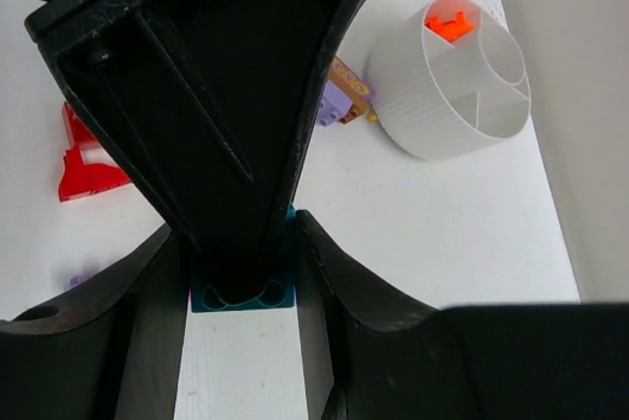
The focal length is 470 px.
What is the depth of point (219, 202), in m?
0.118
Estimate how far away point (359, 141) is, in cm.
46.5
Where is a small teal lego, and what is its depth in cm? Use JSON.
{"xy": [277, 294], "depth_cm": 13.6}
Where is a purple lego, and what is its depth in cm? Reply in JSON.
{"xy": [335, 105], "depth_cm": 42.1}
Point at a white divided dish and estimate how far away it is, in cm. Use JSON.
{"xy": [449, 100], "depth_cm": 43.7}
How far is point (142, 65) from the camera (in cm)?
10.4
